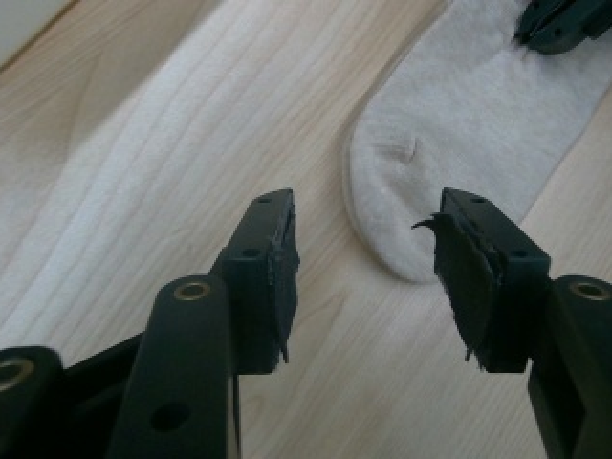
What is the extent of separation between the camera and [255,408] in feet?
0.51

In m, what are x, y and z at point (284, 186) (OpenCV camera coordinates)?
(-0.008, -0.017, 0.167)

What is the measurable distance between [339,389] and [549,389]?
98 mm

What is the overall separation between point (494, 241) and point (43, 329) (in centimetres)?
15.4

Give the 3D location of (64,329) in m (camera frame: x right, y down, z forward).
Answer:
(-0.086, 0.036, 0.155)

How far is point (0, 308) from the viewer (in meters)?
0.15

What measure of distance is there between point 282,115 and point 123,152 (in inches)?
2.48

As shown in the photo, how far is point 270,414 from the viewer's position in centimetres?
15.5

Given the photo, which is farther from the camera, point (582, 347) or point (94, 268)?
point (94, 268)

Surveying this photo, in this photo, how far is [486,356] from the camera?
0.08 m

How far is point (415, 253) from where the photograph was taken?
0.17m

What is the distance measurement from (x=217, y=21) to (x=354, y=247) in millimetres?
110

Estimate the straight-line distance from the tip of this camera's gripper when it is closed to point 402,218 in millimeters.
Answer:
62

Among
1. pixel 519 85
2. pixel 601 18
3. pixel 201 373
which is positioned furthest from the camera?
pixel 519 85

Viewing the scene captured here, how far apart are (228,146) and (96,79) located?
57 millimetres

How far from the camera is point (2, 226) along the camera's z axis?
159mm

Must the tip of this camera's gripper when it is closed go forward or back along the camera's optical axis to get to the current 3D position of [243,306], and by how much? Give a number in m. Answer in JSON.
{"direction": "back", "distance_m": 0.028}

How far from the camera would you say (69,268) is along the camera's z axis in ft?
0.52

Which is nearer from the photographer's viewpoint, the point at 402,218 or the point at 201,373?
the point at 201,373

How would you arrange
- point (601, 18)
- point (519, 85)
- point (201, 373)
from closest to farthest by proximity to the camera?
point (201, 373)
point (601, 18)
point (519, 85)

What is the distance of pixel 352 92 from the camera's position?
17.5cm

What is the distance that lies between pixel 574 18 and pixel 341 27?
0.309 feet

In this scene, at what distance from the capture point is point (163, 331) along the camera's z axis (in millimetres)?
67

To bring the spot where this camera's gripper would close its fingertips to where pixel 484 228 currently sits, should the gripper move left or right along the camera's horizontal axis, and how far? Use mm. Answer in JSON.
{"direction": "right", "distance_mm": 20}

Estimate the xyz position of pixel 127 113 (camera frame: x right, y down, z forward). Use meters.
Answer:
(-0.069, -0.045, 0.167)

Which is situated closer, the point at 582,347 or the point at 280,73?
the point at 582,347

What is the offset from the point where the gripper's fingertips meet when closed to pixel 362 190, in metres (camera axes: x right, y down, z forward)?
(0.005, -0.018, 0.058)
